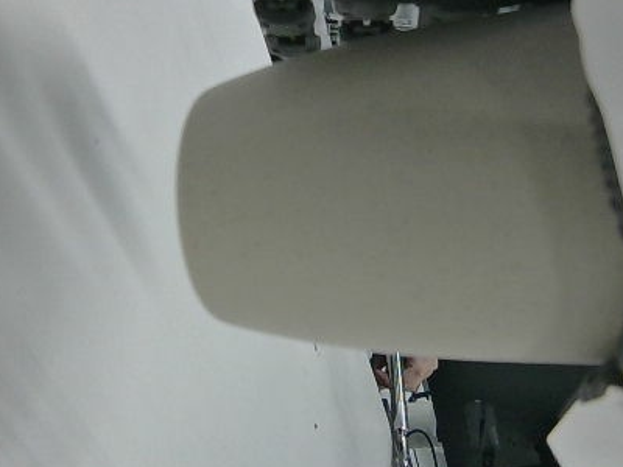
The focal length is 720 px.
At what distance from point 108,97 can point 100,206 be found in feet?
0.16

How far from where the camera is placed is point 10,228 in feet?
0.78

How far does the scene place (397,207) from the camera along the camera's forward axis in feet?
0.36

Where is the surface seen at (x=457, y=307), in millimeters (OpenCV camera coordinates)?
(22, 11, 111)

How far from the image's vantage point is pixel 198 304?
14.50 inches

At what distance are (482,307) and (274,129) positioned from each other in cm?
4.7

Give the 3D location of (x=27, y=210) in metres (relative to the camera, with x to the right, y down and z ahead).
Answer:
(-0.094, -0.008, 0.247)

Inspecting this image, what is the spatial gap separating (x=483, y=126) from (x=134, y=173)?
0.24m

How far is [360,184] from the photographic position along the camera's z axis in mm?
114

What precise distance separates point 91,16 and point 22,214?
101mm

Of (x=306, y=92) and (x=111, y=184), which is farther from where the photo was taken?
(x=111, y=184)

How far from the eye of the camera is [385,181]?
0.11m

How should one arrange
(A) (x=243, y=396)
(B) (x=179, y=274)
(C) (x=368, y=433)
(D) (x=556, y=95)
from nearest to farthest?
1. (D) (x=556, y=95)
2. (B) (x=179, y=274)
3. (A) (x=243, y=396)
4. (C) (x=368, y=433)

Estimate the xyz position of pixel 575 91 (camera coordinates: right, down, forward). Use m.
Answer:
(0.037, -0.020, 0.098)

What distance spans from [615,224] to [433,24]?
0.06 m

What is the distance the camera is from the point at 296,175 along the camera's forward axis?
12.1 cm

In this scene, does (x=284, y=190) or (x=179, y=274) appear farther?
(x=179, y=274)

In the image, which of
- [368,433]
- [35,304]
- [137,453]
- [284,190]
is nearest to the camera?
[284,190]

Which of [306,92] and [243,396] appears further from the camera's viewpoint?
[243,396]

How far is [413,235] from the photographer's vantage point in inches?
4.34

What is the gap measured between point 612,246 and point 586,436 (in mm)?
29

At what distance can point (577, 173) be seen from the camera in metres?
0.10

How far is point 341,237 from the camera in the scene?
11.7 cm
